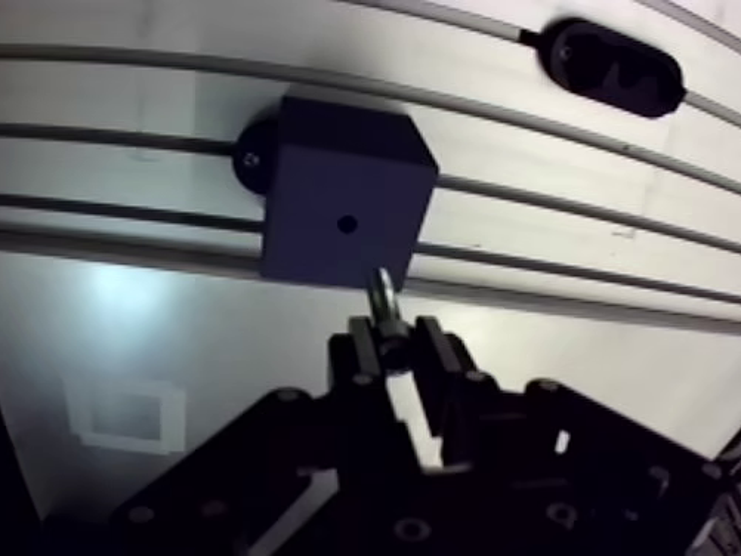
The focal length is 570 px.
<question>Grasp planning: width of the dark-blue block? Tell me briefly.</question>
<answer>The breadth of the dark-blue block is about 2.9 inches.</answer>
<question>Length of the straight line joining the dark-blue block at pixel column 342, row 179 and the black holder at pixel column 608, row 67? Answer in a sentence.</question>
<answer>From the dark-blue block to the black holder it is 6.4 inches.</answer>
